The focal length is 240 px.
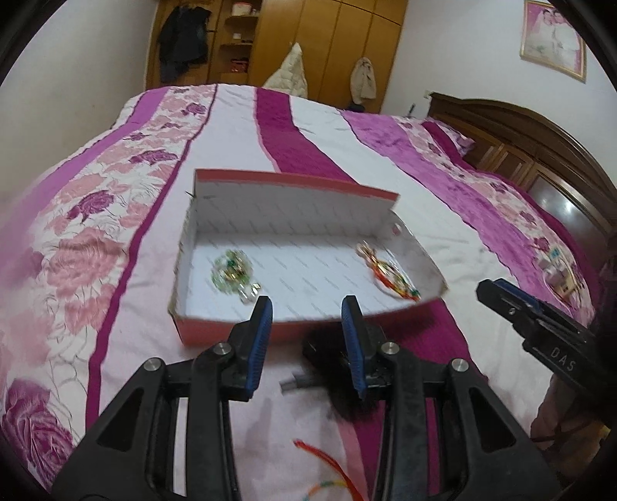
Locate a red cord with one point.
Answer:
(332, 463)

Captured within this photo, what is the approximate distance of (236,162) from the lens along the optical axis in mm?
481

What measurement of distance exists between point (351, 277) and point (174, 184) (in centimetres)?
32.3

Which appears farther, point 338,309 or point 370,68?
point 370,68

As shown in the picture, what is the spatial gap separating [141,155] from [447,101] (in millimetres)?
2088

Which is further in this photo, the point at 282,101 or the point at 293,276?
the point at 282,101

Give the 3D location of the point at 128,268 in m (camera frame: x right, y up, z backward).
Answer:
(-0.198, -0.025, -0.213)

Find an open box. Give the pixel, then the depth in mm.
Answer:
(293,200), 292 mm

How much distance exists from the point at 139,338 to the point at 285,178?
228 millimetres

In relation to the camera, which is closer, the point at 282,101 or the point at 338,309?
the point at 338,309

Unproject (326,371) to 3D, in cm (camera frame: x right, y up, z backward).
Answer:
(1.6, -9.1, -15.4)

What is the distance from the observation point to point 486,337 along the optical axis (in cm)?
23.3

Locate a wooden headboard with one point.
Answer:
(540, 154)

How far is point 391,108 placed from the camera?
224.8 centimetres

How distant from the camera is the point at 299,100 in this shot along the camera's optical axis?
3.523 feet

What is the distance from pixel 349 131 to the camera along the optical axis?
39.57 inches

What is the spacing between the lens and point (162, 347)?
0.161 meters

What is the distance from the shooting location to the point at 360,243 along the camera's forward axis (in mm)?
344

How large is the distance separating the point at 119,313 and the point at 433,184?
85.0 cm

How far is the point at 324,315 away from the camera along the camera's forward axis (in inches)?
9.02
